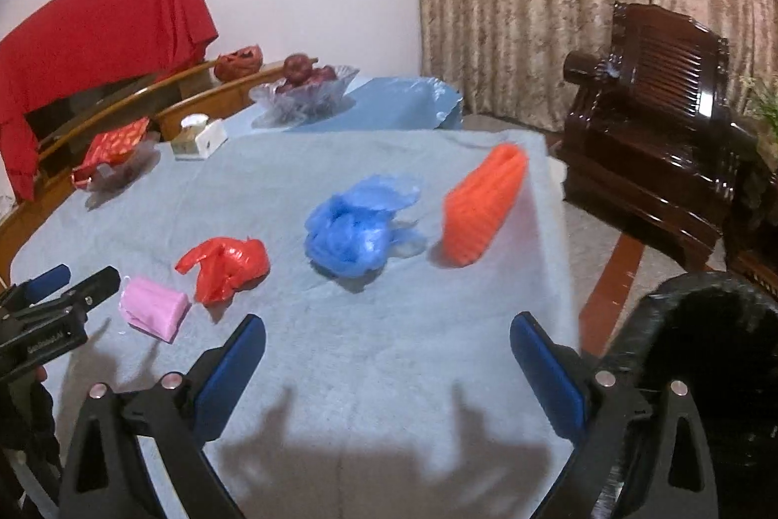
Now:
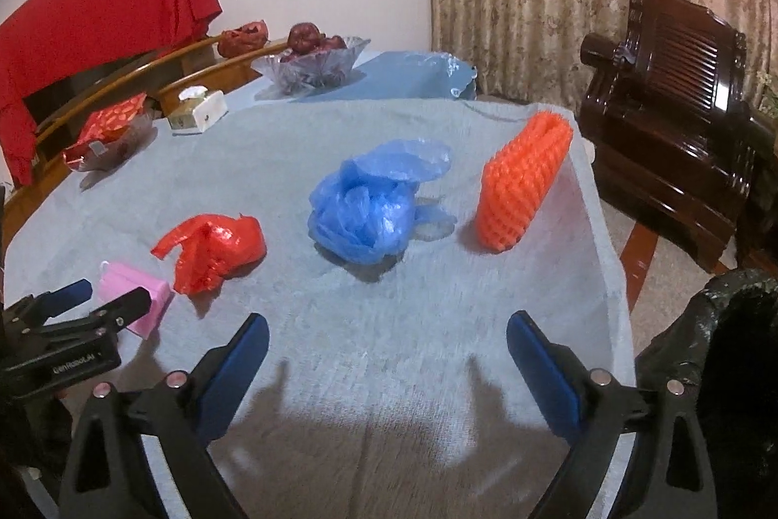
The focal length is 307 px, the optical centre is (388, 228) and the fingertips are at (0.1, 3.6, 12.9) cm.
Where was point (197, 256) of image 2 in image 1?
[214, 272]
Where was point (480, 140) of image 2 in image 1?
[452, 168]
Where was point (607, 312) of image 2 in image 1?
[549, 312]
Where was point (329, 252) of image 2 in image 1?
[322, 267]
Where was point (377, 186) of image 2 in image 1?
[359, 214]
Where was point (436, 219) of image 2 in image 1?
[410, 240]
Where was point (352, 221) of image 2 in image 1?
[340, 242]
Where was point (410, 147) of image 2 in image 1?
[385, 181]
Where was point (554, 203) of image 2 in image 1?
[513, 223]
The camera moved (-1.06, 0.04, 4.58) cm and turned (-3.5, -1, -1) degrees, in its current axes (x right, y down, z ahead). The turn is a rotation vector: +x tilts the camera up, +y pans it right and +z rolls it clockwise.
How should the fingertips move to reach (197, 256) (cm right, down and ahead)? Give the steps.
Match in image 1: (214, 272)
Lens distortion: large, but it has little effect on this depth
With the camera's turn undone = (214, 272) rotated by (3.5, 1, 1) degrees = (222, 250)
Disparity in x = 222 − 197 = 25 px
Pixels from centre = 222 − 388 = -166 px
Depth = (focal length × move right − pixels from centre × move ahead) ÷ disparity = (307 × (-1.06) − (-166) × 4.58) ÷ 25 = (-325.42 − (-760.28)) ÷ 25 = 434.86 ÷ 25 = 17.4 cm
Right of the camera ≈ -12.6 cm
Down from the camera ≈ 1.8 cm
From the fingertips = (right, down, depth) − fingertips = (-12.6, 1.8, 17.4) − (0.1, 3.6, 12.9) = (-12.7, -1.8, 4.5) cm
Would the fingertips close on that exact spot? no
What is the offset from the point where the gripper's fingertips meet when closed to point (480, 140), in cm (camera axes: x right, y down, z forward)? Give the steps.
Match in image 1: (452, 168)
Lens distortion: too large to triangulate
Depth by eye ≈ 31.2 cm
Right of the camera ≈ 10.0 cm
Down from the camera ≈ -9.5 cm
From the fingertips = (right, down, depth) − fingertips = (10.0, -9.5, 31.2) − (0.1, 3.6, 12.9) = (9.9, -13.1, 18.3) cm
Would the fingertips close on that exact spot? no
